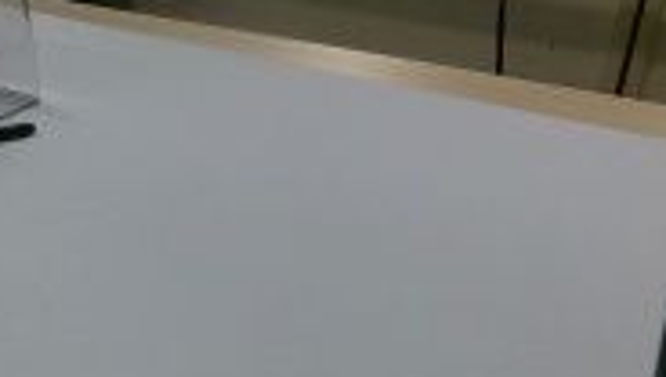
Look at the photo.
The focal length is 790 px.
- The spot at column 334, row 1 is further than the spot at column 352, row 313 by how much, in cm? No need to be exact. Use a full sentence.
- The front-to-back separation from the spot at column 352, row 313 back to the spot at column 334, row 1 is 139cm.
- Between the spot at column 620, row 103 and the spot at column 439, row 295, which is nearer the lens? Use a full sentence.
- Between the spot at column 439, row 295 and the spot at column 620, row 103, the lens is nearest to the spot at column 439, row 295.
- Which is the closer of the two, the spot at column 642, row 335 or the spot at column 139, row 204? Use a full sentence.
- Of the spot at column 642, row 335 and the spot at column 139, row 204, nearest the camera position is the spot at column 642, row 335.
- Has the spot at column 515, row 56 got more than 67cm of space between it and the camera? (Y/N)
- Y.
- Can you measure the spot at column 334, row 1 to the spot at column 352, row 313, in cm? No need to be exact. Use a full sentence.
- The real-world distance between the spot at column 334, row 1 and the spot at column 352, row 313 is approximately 145cm.
